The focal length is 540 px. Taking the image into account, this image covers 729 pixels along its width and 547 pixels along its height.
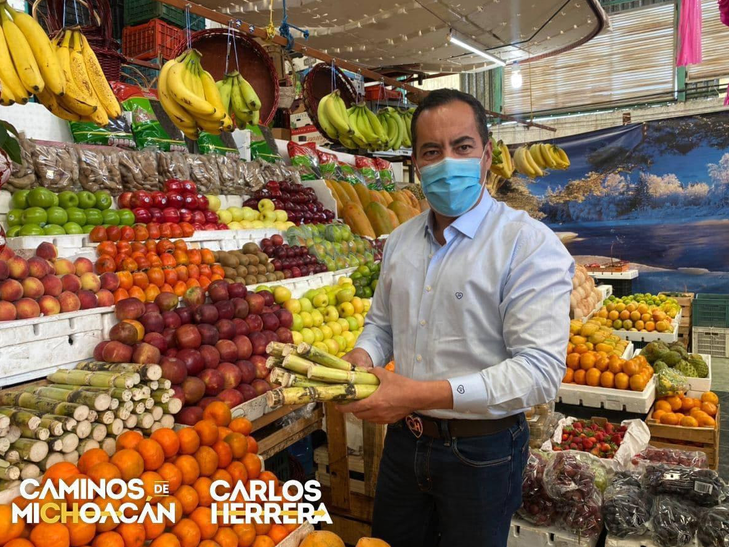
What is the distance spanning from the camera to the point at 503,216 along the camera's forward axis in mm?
1644

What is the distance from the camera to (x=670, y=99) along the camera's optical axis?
9.55 meters

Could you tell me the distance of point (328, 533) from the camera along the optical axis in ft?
5.72

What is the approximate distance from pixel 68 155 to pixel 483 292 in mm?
2831

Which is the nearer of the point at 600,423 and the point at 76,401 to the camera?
the point at 76,401

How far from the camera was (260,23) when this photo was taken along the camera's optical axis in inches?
175

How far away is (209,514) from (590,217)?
9277 mm

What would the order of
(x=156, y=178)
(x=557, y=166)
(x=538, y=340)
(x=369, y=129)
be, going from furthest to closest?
(x=557, y=166) > (x=369, y=129) > (x=156, y=178) > (x=538, y=340)

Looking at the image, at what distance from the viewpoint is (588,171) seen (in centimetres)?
952

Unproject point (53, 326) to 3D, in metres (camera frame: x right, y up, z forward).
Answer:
(-1.38, -0.24, 2.40)

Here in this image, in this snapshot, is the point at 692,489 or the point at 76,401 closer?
the point at 76,401

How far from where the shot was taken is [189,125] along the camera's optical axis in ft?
10.5

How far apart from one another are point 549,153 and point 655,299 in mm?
2823

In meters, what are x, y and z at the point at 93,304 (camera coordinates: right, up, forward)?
(-1.33, -0.15, 2.64)

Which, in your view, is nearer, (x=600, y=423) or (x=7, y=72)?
(x=7, y=72)

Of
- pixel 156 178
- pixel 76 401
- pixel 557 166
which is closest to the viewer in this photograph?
pixel 76 401

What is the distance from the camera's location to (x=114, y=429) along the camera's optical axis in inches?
77.4

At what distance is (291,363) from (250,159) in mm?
4093

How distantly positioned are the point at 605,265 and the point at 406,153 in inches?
153

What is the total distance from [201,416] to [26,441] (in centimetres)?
72

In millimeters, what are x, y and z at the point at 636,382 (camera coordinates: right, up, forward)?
(1940, -780, 3868)

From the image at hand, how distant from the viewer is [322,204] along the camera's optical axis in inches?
210

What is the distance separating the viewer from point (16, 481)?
1710 mm
